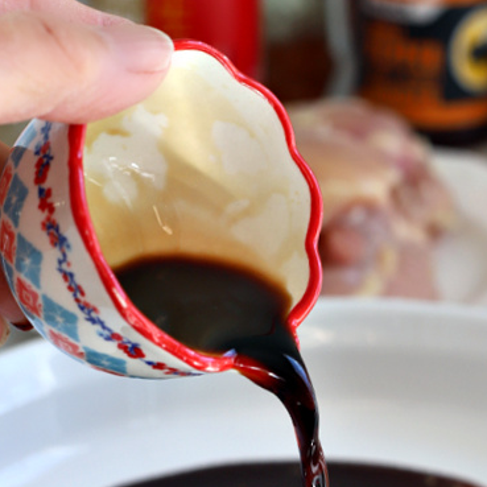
Could you estimate how far the small ceramic pitcher at (155, 209) is from the camera, in cm? A rough figure will do. Tell me briefly. Answer: 44 cm or so.
farther from camera: the point at (408, 359) or the red rim of pitcher at (114, 281)? Answer in a sentence. Answer: The point at (408, 359) is further away.
The point at (202, 120): more than 20 cm from the lens or not? Reply YES or NO. Answer: YES
